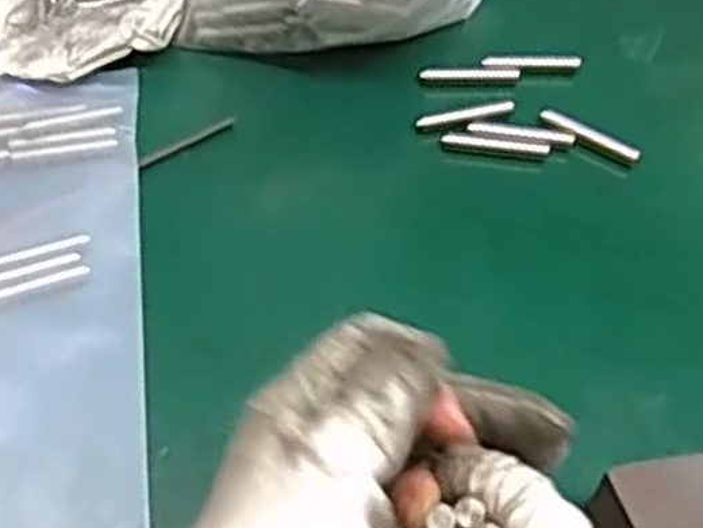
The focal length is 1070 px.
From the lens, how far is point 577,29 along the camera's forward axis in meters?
0.578

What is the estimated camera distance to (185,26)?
0.534 metres

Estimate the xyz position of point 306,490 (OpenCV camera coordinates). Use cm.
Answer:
(-1.2, 5.9, 28.2)

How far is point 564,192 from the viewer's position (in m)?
0.500

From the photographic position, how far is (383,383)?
0.299 meters

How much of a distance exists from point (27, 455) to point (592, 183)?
28.0cm

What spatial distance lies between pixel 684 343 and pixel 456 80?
0.564ft

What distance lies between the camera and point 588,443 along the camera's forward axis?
407 millimetres

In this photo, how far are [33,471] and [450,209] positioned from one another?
0.720ft

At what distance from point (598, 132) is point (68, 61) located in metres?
0.255

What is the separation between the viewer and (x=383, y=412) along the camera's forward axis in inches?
11.67

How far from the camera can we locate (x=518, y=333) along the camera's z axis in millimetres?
450

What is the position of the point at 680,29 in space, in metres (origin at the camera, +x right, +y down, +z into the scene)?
(0.175, -0.126, 0.585)

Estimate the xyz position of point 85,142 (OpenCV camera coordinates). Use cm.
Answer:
(-12.3, -5.6, 48.2)

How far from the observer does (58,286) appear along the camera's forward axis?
435 millimetres

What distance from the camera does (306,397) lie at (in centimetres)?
30.4
